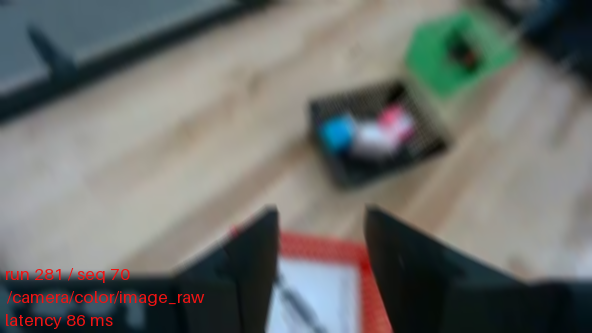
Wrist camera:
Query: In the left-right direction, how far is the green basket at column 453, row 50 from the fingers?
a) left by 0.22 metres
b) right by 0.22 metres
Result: b) right by 0.22 metres
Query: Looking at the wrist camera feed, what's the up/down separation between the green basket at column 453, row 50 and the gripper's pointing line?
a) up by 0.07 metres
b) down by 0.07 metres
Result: a) up by 0.07 metres
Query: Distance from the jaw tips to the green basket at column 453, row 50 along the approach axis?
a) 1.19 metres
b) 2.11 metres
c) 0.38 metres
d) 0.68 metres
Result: c) 0.38 metres
